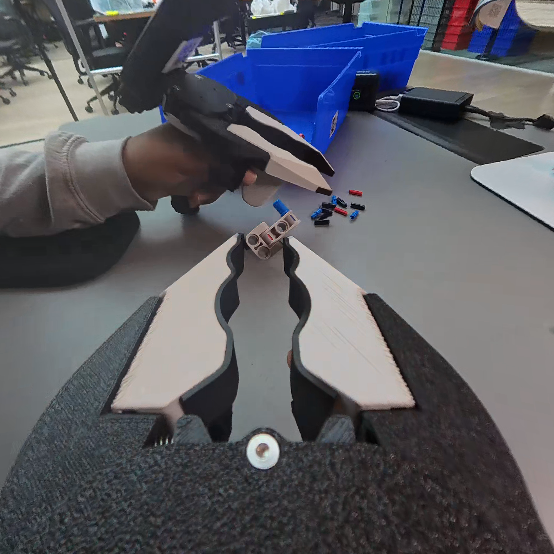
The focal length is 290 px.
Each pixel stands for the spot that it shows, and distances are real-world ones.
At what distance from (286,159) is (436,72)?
430.4 centimetres

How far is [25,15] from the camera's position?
161.1 centimetres

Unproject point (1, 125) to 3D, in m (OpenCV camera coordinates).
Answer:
(-2.757, -1.519, 2.706)

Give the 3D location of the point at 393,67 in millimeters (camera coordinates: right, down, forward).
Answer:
(244, -444, 598)

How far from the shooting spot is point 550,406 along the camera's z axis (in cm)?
18.2

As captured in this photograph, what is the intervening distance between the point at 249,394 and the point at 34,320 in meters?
0.195

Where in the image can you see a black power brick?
(436, 104)

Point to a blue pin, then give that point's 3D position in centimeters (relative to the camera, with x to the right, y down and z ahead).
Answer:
(280, 207), at (0.1, -3.4, 14.0)

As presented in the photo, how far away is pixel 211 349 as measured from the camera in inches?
3.00

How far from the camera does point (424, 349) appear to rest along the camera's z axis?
78 millimetres

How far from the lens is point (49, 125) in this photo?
2636 millimetres

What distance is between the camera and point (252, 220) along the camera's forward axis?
0.321m

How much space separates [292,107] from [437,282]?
472 millimetres

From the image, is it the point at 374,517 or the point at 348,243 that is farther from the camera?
the point at 348,243

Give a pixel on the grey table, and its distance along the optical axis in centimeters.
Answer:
(406, 295), 24.2 centimeters

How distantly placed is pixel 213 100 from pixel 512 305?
288 mm

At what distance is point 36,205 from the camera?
10.40 inches

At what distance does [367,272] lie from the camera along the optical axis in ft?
0.856

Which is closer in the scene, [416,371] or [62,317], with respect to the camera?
[416,371]

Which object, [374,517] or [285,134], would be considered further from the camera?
[285,134]
